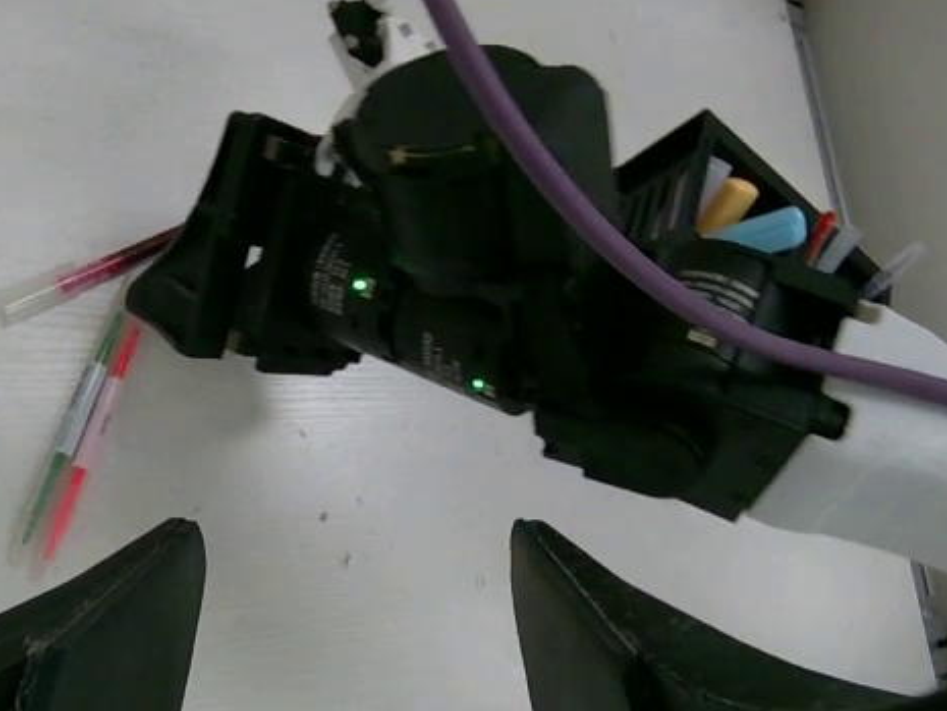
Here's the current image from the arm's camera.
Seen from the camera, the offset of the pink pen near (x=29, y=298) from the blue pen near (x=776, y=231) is 39.9 cm to the left, 5.5 cm down and 8.4 cm back.
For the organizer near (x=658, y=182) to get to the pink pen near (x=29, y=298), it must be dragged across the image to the left.
